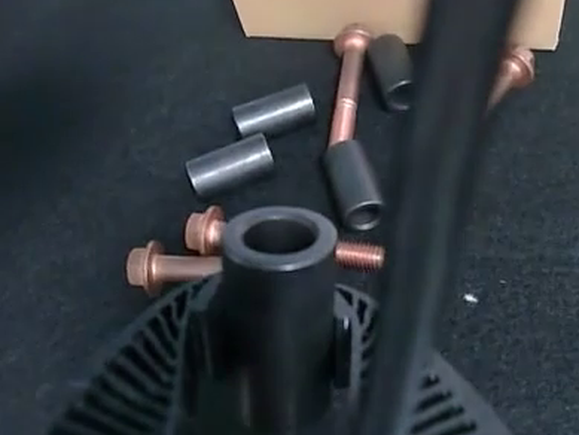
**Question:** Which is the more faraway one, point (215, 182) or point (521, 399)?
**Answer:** Point (215, 182).

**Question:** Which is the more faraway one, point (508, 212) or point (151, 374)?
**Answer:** Point (508, 212).

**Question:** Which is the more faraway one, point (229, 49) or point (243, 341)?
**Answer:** Point (229, 49).

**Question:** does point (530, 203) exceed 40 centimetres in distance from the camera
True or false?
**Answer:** False.

